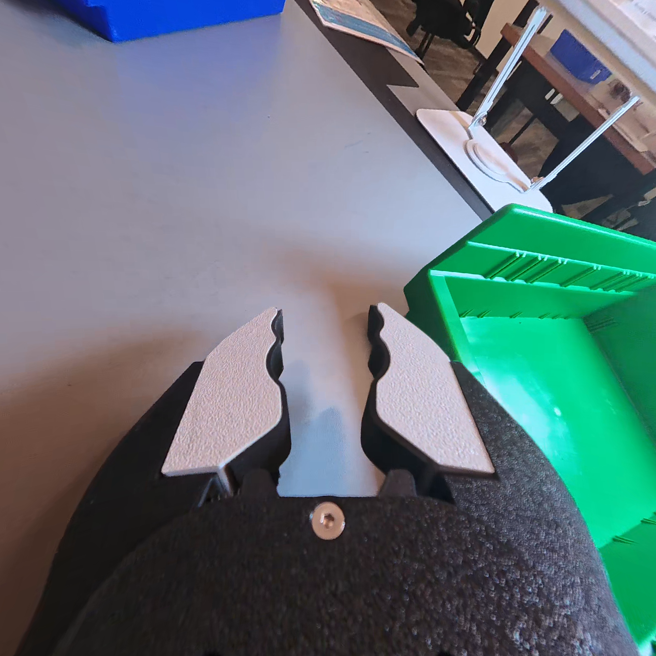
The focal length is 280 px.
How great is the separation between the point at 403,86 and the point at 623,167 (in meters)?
1.292

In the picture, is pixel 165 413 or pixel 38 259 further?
pixel 38 259

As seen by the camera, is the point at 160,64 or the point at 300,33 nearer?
the point at 160,64

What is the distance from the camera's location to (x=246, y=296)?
0.180 meters

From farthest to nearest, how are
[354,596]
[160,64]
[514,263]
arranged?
1. [160,64]
2. [514,263]
3. [354,596]

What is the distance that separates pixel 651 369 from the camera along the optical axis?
0.276m

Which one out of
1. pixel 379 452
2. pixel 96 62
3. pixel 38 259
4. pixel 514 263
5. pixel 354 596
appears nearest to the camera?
pixel 354 596

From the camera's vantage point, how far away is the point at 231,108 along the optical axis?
25.3 cm

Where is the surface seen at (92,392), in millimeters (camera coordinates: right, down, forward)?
(-111, 30, 130)

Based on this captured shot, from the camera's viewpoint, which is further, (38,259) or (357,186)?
(357,186)

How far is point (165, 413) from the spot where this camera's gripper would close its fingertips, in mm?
88

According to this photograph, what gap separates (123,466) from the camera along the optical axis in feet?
0.203

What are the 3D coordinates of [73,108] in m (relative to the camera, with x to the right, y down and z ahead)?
(-0.176, -0.152, 0.191)

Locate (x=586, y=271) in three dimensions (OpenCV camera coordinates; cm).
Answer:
(20.5, -4.4, 21.8)

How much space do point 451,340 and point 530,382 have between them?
143mm

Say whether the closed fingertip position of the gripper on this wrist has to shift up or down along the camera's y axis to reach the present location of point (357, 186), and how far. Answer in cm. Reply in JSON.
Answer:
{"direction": "up", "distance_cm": 13.3}

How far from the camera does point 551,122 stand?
1218 mm

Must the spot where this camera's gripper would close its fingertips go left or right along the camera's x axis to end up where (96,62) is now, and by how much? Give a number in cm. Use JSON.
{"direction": "left", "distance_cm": 18.1}

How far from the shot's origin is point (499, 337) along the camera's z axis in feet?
0.829

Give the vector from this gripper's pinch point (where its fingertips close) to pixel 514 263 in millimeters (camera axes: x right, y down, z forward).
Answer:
(125, -35, 39)

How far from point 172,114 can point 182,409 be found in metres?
0.259

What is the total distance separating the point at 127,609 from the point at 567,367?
0.353m

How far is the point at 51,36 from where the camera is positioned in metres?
0.210

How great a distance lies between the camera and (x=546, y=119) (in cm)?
123.2

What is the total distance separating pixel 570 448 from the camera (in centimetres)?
22.7

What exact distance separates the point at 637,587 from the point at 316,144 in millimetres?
399

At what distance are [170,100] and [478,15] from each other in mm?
2492
